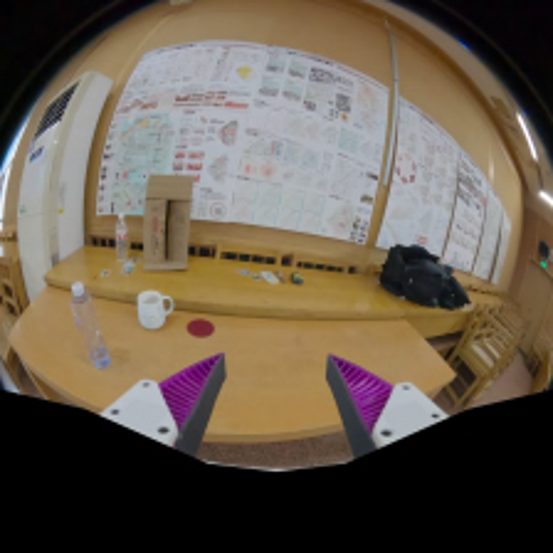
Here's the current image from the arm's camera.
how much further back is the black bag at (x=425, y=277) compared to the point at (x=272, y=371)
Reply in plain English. Close to 41.8 centimetres.
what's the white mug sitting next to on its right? the dark red round coaster
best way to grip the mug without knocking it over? close gently around body or handle
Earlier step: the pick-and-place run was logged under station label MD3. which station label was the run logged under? The run was logged under station label MD3.
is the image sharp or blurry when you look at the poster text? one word Blurry
